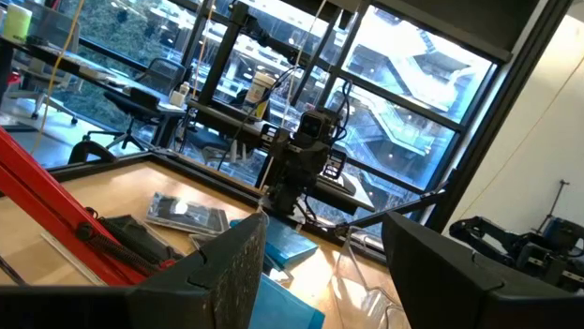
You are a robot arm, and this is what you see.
(1) Looking at this photo, what's the depth of point x=450, y=83, in feet?
Solution: Maybe 10.2 feet.
(2) Looking at this photo, what's the depth of point x=61, y=238, in feet?
Solution: Maybe 0.6 feet.
(3) Looking at this photo, what's the depth of point x=37, y=26, in feet?
Solution: Maybe 7.7 feet.
(4) Looking at this photo, what's the depth of point x=136, y=44, in feet?
Solution: Maybe 11.1 feet.
(5) Looking at this photo, what's the depth of point x=343, y=292, in feet?
Solution: Maybe 1.8 feet.
(6) Looking at this photo, what's the depth of point x=151, y=227, in feet?
Solution: Maybe 1.6 feet.
(7) What's the camera's distance to point x=97, y=109, in feet?
Solution: Approximately 10.6 feet.
